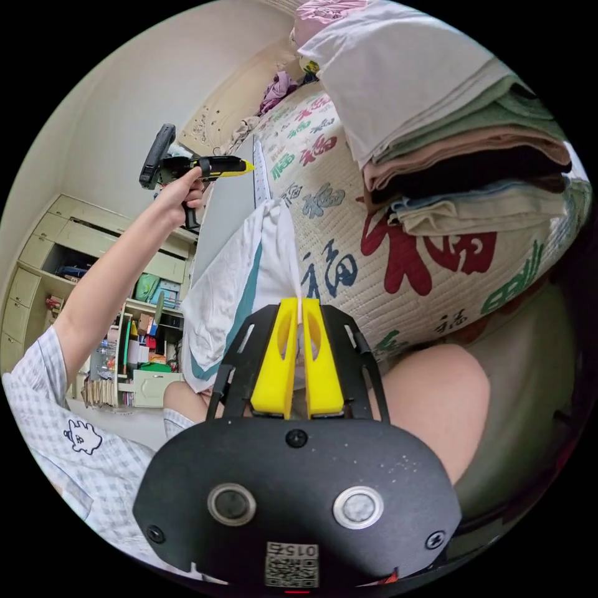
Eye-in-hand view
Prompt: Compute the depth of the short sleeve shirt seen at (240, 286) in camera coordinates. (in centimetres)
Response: It's roughly 42.5 centimetres from the lens.

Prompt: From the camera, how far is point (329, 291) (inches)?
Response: 11.2 inches.

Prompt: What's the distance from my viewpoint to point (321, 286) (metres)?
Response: Roughly 0.295 metres from the viewpoint.

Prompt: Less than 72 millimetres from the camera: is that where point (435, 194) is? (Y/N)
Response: N.

